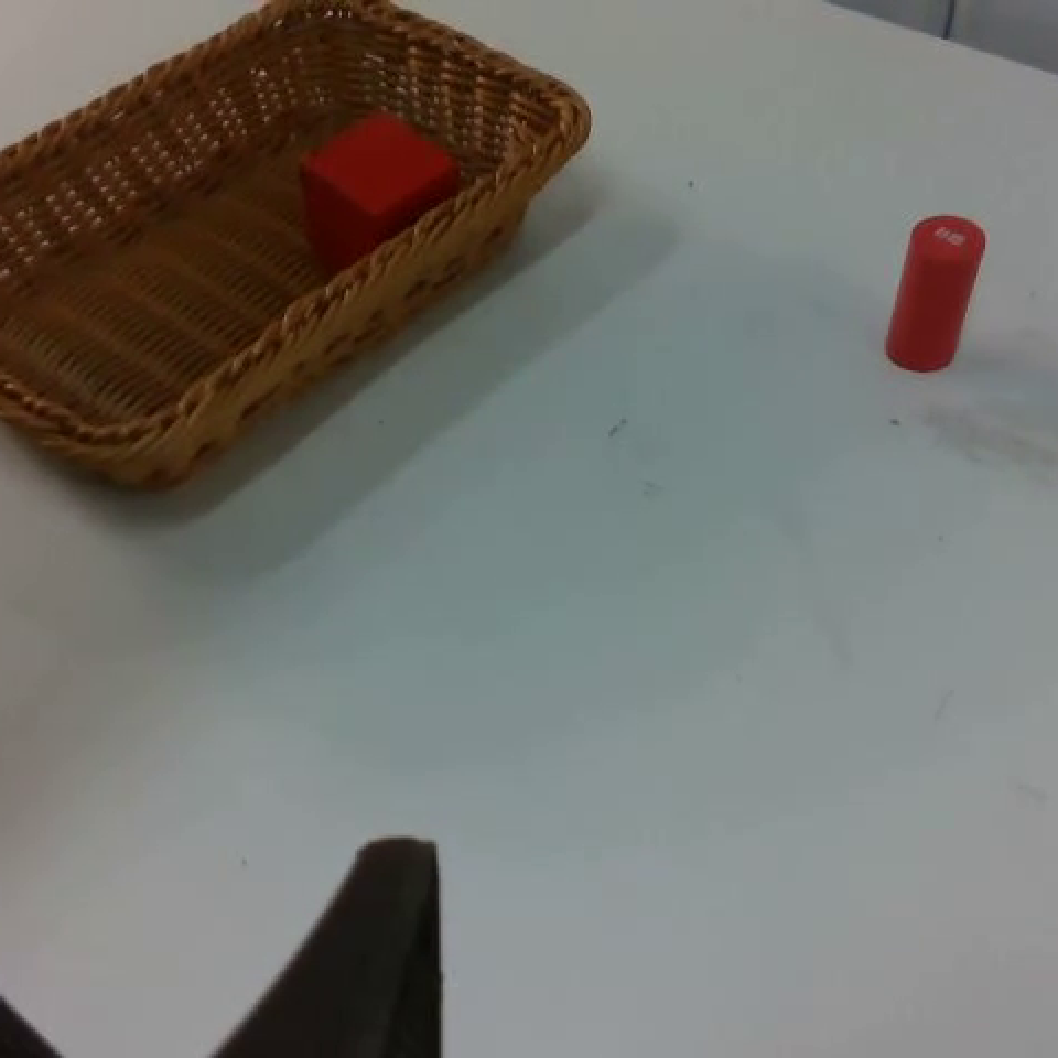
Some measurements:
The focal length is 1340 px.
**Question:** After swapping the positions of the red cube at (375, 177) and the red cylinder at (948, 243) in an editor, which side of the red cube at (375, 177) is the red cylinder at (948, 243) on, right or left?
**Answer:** left

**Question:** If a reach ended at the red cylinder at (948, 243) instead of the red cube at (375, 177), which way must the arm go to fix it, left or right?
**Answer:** left

